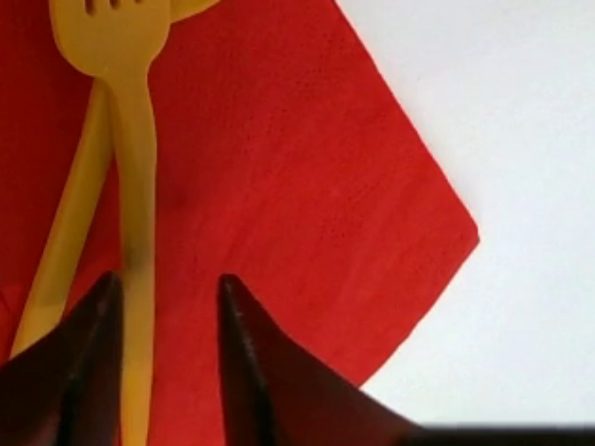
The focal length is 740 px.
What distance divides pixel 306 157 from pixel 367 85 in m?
0.022

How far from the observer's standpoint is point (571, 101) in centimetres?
24.5

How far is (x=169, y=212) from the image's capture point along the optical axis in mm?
162

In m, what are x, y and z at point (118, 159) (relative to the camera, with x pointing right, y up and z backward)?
(-0.034, 0.012, -0.138)

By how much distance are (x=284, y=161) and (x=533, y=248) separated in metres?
0.136

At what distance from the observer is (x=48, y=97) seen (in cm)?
13.0

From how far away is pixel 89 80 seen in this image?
134mm

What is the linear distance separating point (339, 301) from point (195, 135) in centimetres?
8.2

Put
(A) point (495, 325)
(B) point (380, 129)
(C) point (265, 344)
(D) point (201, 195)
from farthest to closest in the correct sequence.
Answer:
1. (A) point (495, 325)
2. (B) point (380, 129)
3. (D) point (201, 195)
4. (C) point (265, 344)

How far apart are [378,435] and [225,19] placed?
9.9 cm

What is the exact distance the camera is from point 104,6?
11.9 cm

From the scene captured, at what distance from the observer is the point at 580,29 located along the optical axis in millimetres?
229

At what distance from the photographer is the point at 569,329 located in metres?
0.339

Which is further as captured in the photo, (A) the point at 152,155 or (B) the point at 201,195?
(B) the point at 201,195

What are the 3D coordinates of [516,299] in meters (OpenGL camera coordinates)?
(0.080, -0.028, -0.293)

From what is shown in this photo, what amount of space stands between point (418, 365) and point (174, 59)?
167mm

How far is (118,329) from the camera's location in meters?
0.126

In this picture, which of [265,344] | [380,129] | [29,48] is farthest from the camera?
[380,129]

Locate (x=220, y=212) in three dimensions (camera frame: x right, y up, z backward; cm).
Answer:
(-1.8, 0.2, -17.2)

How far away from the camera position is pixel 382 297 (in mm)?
233

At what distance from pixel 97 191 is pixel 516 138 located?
5.61 inches

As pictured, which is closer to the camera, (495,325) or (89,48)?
(89,48)

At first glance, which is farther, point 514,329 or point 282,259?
point 514,329
